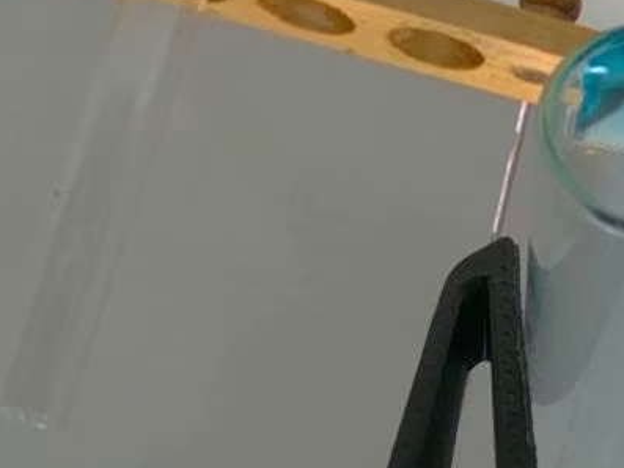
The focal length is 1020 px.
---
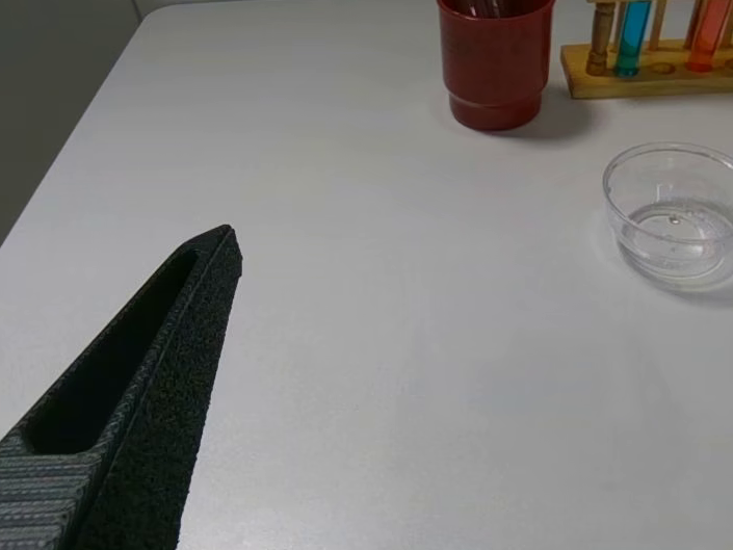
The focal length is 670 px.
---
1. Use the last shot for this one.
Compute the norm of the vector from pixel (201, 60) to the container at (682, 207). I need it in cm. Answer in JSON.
{"result_cm": 41.3}
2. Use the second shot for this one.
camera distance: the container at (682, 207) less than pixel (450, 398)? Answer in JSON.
{"result": false}
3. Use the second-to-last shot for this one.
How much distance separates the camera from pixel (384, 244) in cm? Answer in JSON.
{"result_cm": 43.7}
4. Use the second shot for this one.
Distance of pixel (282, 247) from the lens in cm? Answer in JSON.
{"result_cm": 42.2}
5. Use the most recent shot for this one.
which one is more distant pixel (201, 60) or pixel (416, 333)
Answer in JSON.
{"result": "pixel (201, 60)"}
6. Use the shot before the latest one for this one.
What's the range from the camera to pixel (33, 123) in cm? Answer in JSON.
{"result_cm": 44.5}
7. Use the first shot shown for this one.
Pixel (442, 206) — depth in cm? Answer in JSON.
{"result_cm": 43.8}
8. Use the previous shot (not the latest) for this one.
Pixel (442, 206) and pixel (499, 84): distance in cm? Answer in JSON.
{"result_cm": 19.5}
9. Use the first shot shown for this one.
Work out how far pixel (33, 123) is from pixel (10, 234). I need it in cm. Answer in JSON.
{"result_cm": 4.6}
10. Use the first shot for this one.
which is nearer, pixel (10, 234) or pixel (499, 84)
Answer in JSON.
{"result": "pixel (499, 84)"}
